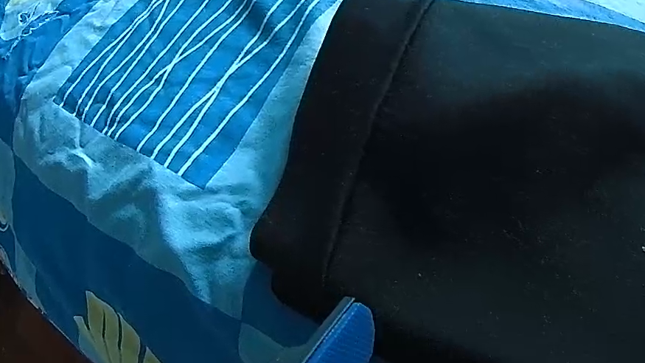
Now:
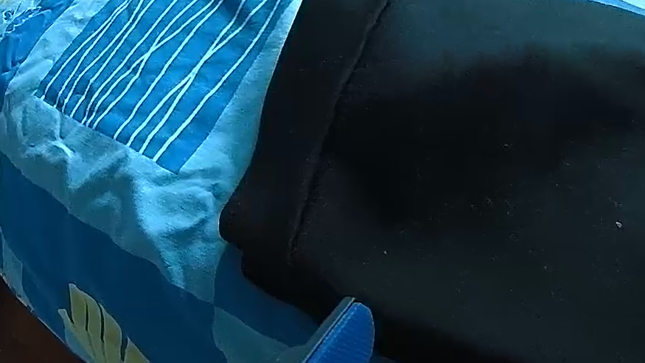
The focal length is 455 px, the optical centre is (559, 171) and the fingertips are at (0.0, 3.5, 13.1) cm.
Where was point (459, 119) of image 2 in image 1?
[491, 144]
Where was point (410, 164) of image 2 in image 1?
[444, 188]
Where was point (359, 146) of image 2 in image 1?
[393, 170]
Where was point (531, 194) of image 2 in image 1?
[562, 220]
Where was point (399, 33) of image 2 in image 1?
[430, 56]
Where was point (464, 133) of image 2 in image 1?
[496, 159]
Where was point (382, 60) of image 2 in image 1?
[414, 82]
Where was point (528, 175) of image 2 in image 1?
[558, 201]
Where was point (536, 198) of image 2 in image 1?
[566, 224]
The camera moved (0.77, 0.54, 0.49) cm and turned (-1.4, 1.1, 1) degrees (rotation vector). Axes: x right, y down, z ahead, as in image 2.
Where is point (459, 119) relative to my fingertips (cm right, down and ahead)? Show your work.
In image 1: (491, 144)
Lens distortion: too large to triangulate
Depth: about 15.8 cm
Right of the camera = (x - centre x) * depth / focal length = (459 - 559) * 15.8 / 455 = -3.5 cm
Down from the camera = (y - centre y) * depth / focal length = (119 - 171) * 15.8 / 455 = -1.8 cm
From the fingertips = (right, down, depth) - fingertips = (-3.5, -1.8, 15.8) - (0.0, 3.5, 13.1) = (-3.5, -5.3, 2.7) cm
If I closed now, would that point be between the fingertips? no
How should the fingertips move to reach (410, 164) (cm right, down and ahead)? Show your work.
In image 1: (444, 188)
Lens distortion: too large to triangulate
Depth: about 14.7 cm
Right of the camera: about -5.0 cm
Down from the camera: about -0.2 cm
From the fingertips = (right, down, depth) - fingertips = (-5.0, -0.2, 14.7) - (0.0, 3.5, 13.1) = (-5.0, -3.7, 1.6) cm
If I closed now, would that point be between the fingertips? no
